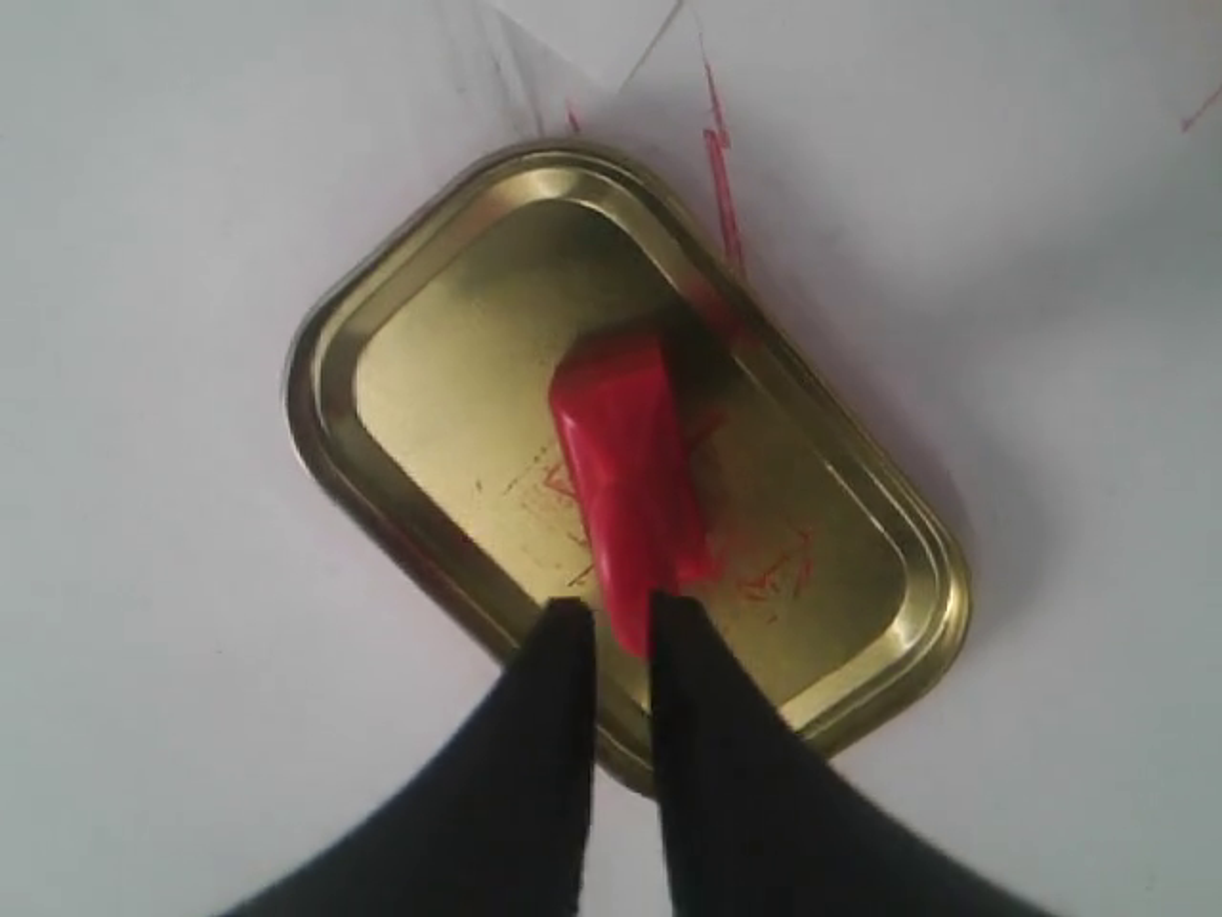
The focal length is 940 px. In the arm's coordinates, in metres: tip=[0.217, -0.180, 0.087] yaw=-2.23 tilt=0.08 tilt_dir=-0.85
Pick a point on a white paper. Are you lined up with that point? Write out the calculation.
White paper: at (604, 37)
Spot straight below the gripper: (613, 524)
Gap right in the image ≈ -0.002 m
Gap up in the image ≈ 0.081 m
Image right, in the arm's axes = (cos(yaw), sin(yaw)) = (cos(-2.23), sin(-2.23)) = (-0.612, -0.790)
Image up, in the arm's axes = (-sin(yaw), cos(yaw)) = (0.790, -0.612)
Move = gap right · image right + gap up · image up = -0.002 · (-0.612, -0.790) + 0.081 · (0.790, -0.612) = (0.065, -0.048) m
New position = tip + move = (0.217, -0.180) + (0.065, -0.048) = (0.282, -0.228) m
Distance to move = √(0.065² + (-0.048)²) = 0.081 m
Lined up (within 0.02 m)? 0.081 ≥ 0.02, so no
